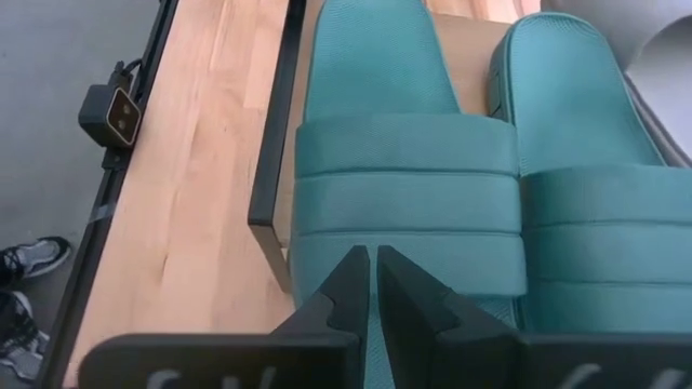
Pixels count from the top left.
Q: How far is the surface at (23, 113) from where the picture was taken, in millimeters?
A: Somewhere near 1182 millimeters.
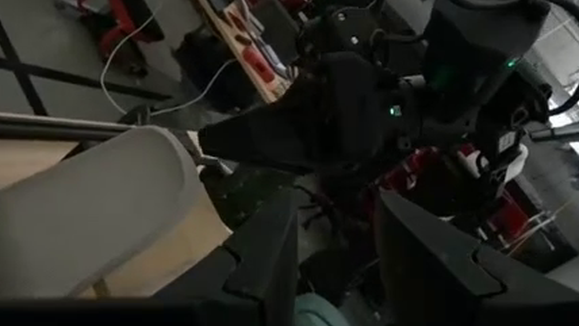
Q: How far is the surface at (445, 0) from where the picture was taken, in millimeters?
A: Somewhere near 266 millimeters.
